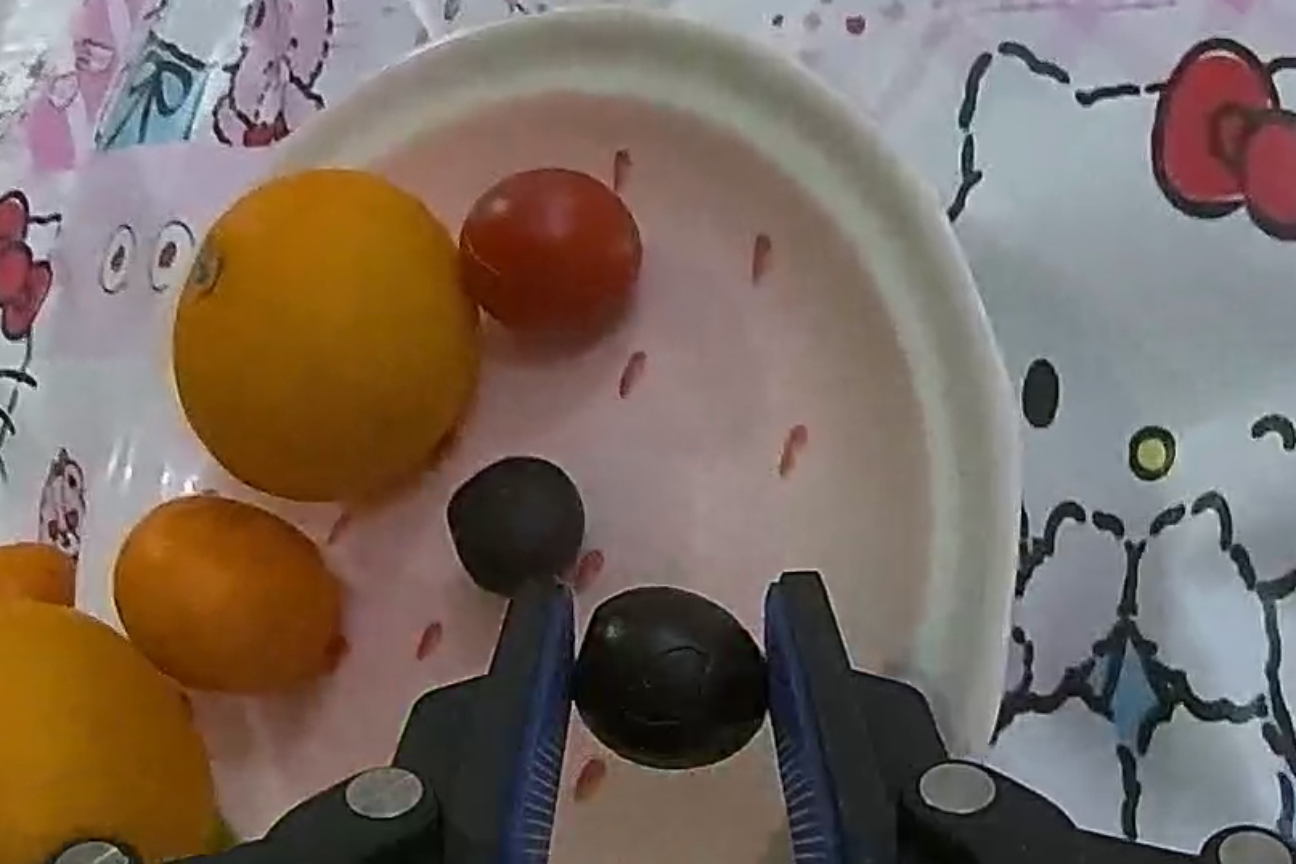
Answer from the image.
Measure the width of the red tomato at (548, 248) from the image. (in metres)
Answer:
0.033
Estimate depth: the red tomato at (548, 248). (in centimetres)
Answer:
16.9
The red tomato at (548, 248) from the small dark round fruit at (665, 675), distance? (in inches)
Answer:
3.2
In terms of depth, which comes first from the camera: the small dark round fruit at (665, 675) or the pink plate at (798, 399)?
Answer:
small dark round fruit
